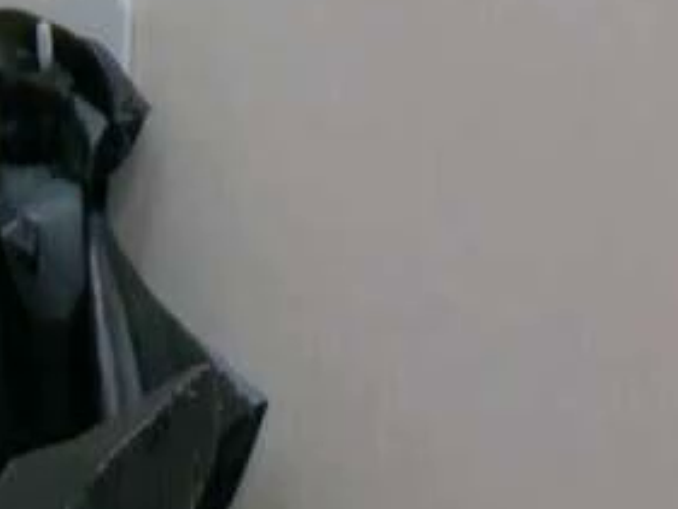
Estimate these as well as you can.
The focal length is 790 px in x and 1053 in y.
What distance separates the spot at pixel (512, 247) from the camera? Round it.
16 inches.
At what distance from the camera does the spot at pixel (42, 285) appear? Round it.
17 inches.
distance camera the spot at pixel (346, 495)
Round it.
16 inches.
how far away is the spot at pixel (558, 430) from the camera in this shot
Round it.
15 inches.
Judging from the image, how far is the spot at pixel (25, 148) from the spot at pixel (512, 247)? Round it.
10 inches.
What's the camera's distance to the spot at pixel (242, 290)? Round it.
17 inches.
